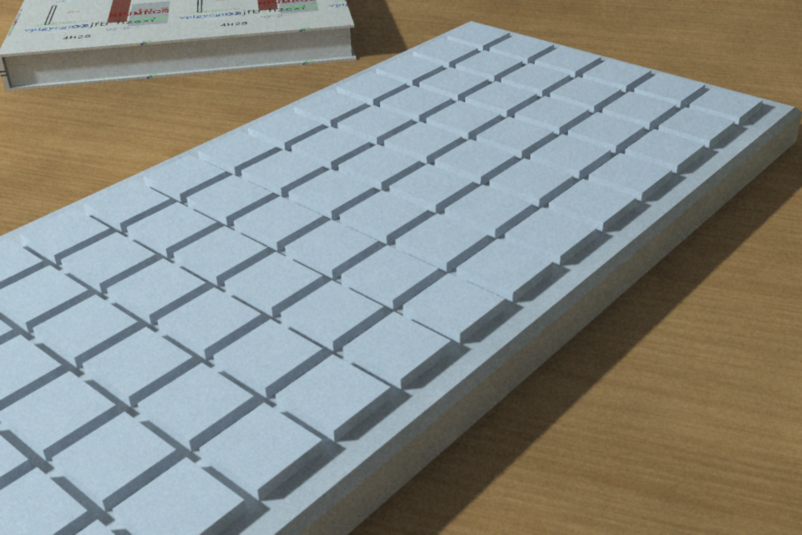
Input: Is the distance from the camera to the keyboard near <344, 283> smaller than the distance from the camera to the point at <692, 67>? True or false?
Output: true
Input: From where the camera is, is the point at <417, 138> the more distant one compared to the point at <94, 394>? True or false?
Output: true
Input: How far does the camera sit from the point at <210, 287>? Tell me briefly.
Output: 0.225 metres.
